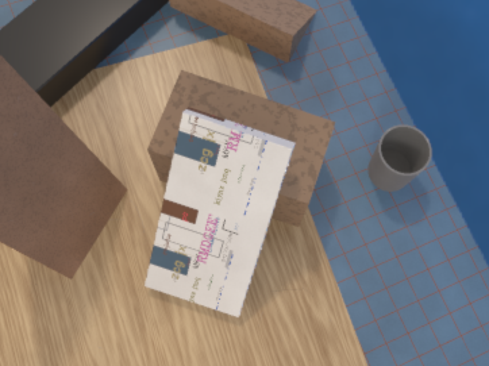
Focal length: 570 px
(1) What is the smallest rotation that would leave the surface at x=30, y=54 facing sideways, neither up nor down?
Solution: 90°
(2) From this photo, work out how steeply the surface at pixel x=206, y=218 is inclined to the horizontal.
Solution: 43°
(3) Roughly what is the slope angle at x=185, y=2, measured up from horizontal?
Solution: 90°
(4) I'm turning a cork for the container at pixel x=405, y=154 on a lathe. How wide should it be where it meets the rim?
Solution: 0.031 metres
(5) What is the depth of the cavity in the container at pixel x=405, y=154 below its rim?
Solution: 0.036 metres
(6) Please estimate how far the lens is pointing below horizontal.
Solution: 72°
